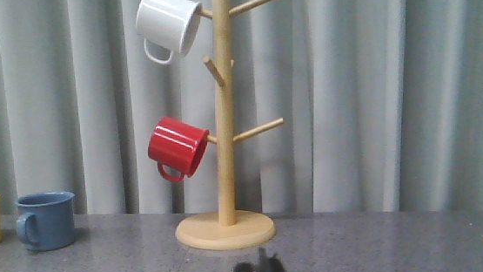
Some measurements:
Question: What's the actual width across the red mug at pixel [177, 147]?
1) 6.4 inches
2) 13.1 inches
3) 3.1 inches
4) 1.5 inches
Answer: 3)

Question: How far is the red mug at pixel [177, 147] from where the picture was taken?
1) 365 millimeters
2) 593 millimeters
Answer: 2)

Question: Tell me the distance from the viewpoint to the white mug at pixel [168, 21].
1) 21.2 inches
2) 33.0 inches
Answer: 1)

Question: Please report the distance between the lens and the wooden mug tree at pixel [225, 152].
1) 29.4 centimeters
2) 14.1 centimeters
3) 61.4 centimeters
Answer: 3)

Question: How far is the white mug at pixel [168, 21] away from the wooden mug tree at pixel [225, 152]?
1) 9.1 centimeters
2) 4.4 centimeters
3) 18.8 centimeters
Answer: 3)

